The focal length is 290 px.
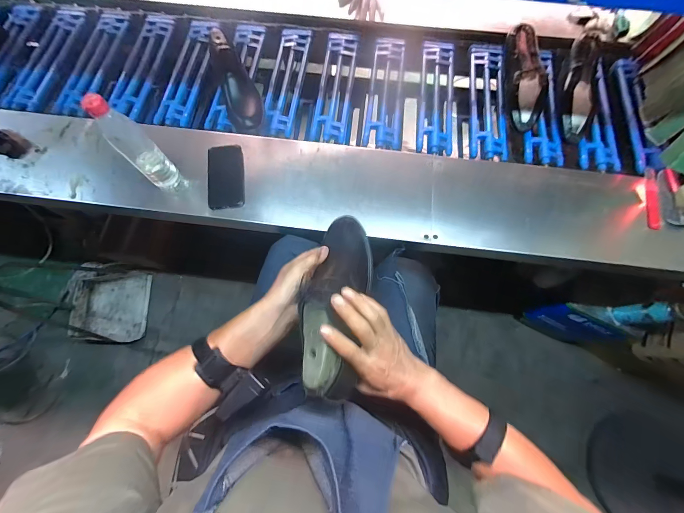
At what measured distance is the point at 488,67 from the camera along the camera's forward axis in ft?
2.914

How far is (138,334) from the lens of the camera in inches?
55.22

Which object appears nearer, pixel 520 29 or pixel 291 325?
pixel 291 325

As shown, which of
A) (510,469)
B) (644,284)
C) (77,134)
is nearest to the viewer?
(510,469)

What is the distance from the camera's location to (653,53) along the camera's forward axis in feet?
2.816

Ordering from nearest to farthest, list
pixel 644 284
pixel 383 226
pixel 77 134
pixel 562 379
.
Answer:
1. pixel 383 226
2. pixel 77 134
3. pixel 644 284
4. pixel 562 379

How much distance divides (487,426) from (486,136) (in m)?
0.730

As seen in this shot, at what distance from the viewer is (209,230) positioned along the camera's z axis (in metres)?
1.367

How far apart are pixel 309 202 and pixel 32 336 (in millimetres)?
1628

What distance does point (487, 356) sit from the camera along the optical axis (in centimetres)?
132.3

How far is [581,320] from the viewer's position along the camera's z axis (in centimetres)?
108.4

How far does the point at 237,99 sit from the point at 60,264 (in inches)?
60.60

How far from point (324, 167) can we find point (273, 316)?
0.433m

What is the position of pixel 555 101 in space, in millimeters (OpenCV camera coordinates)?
(615, -447, 830)

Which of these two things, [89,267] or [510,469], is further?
[89,267]

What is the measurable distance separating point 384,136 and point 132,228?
1.229 meters

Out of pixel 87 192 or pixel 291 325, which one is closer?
pixel 291 325

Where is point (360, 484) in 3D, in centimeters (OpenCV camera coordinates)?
(1.7, 21.8, 27.6)

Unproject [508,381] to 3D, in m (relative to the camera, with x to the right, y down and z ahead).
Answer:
(0.755, 0.566, 1.306)

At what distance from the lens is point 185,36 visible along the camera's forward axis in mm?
931

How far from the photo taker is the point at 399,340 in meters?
0.394

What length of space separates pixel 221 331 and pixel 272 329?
65 millimetres

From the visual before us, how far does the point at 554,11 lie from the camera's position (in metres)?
0.948
